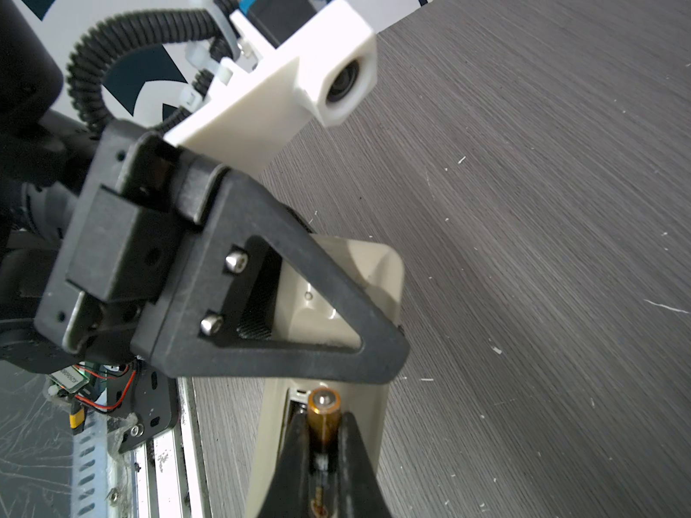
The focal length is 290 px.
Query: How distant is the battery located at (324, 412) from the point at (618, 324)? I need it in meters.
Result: 0.249 m or so.
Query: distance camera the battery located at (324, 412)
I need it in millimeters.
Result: I'd estimate 85 mm.
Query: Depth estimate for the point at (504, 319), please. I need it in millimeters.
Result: Close to 243 mm.
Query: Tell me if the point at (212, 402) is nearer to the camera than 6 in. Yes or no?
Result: No
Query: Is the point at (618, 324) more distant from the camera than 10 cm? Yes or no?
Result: Yes
